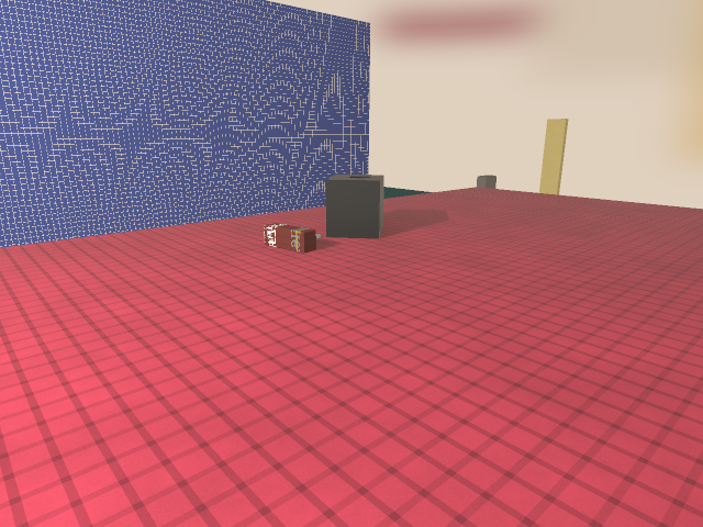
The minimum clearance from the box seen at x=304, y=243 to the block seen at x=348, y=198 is 0.049 m.
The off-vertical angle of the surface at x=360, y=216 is 0°.
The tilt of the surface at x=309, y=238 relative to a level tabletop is 90°.
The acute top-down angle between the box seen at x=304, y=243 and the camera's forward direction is 52°.
